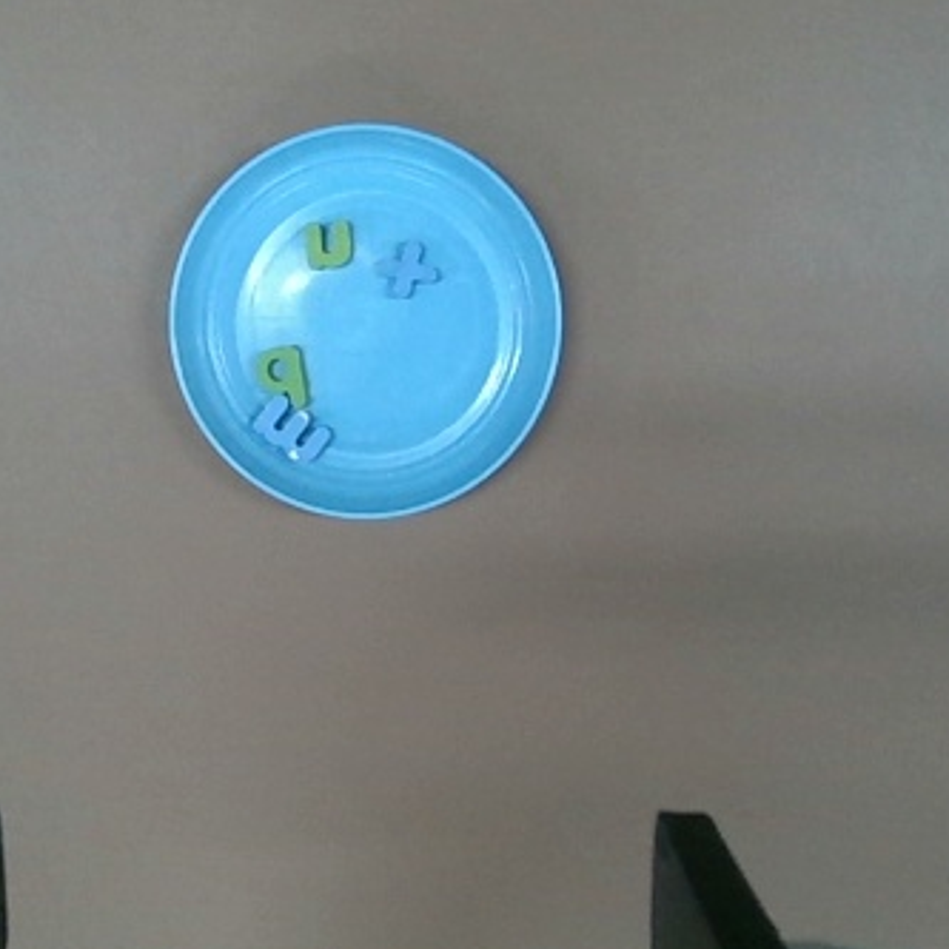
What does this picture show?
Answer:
A round blue plate holding a few small green and blue letter-shaped pieces sits on a plain brownish-grey surface, with dark gripper parts at the bottom edge.
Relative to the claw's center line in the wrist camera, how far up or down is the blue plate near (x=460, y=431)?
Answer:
up by 1.5 inches
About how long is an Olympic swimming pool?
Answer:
50 metres
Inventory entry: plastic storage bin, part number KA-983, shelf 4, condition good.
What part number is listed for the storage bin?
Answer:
KA-983
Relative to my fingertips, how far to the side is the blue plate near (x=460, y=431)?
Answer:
right by 1.7 inches
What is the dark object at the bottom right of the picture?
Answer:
A gripper finger
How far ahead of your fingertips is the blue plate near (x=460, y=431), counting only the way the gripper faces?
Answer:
about 16.7 inches
